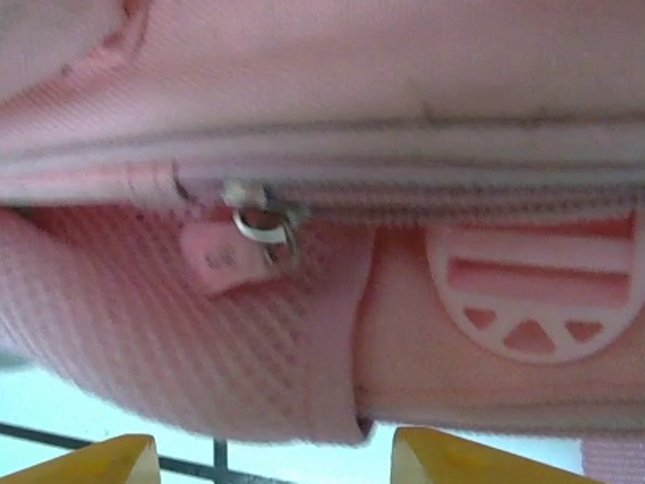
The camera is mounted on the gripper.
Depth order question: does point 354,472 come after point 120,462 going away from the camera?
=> Yes.
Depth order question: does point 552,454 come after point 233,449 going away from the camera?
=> No.
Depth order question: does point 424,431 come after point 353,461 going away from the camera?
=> No.
